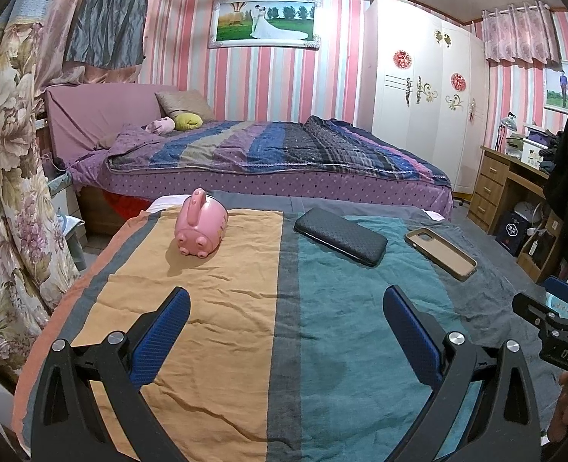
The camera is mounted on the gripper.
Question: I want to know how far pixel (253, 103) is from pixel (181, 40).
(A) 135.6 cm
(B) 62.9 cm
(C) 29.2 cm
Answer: (A) 135.6 cm

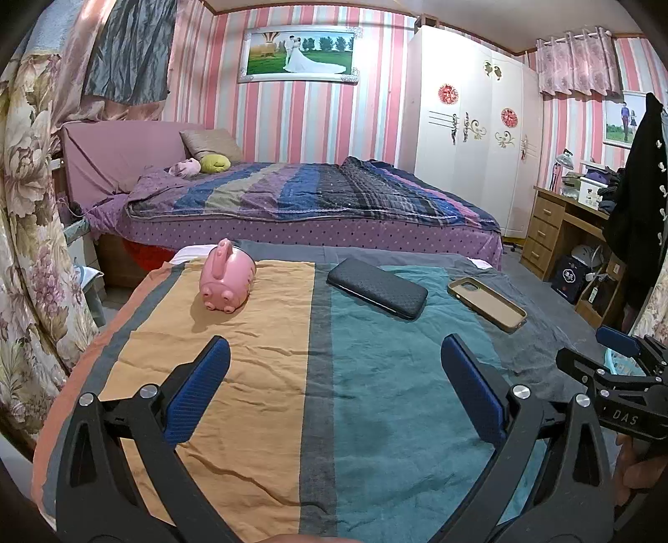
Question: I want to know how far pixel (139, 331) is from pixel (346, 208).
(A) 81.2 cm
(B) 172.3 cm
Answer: (A) 81.2 cm

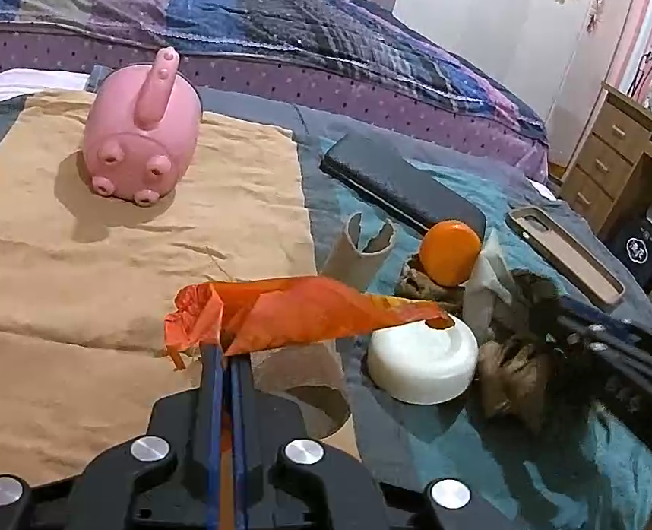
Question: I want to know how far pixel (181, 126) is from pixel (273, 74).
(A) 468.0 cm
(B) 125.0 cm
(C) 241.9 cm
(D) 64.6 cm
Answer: (D) 64.6 cm

